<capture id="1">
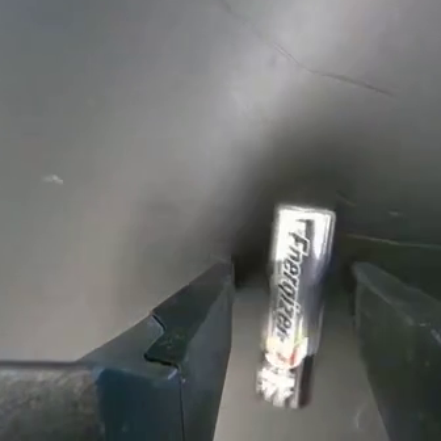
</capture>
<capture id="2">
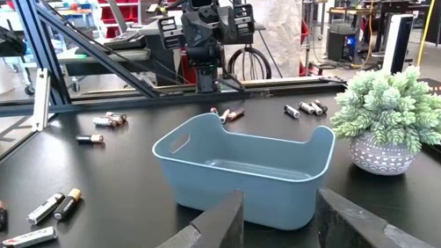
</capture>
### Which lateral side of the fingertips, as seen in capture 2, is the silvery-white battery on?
left

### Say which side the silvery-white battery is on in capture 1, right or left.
right

